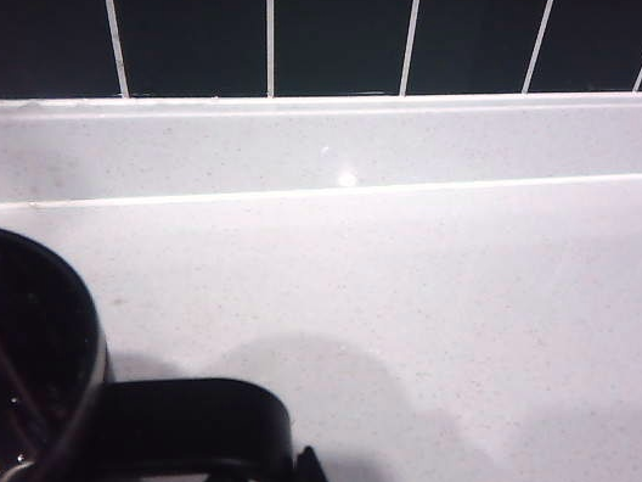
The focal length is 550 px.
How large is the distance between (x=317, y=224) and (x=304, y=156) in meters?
0.042

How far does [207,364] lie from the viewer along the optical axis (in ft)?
0.754

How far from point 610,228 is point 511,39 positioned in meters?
0.126

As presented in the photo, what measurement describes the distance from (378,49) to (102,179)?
0.554 ft

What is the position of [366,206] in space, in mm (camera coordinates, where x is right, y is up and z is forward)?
(27, 21, 332)

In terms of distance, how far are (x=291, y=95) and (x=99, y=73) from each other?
0.331 feet

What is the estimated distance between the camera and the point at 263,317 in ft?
0.834

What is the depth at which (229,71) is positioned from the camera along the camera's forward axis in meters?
0.300

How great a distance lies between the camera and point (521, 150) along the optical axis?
348 mm

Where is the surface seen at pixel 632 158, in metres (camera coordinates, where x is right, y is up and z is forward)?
(0.207, 0.054, 0.369)

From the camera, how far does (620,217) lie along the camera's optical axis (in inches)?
13.39

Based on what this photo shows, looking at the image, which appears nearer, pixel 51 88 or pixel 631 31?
pixel 51 88

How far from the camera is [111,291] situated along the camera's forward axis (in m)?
0.261

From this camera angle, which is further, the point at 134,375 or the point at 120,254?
the point at 120,254

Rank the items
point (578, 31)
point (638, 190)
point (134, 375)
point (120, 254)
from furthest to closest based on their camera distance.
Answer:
point (638, 190) > point (578, 31) > point (120, 254) > point (134, 375)

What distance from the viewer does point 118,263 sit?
27.8 centimetres

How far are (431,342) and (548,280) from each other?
84 mm

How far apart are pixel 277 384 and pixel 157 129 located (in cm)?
15.6

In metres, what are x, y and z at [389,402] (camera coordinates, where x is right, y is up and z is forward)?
(0.028, -0.065, 0.220)

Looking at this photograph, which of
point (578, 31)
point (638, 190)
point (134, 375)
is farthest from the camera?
point (638, 190)

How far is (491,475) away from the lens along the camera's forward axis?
19.7 cm

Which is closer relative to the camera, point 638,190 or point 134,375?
point 134,375

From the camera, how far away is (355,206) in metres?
0.332
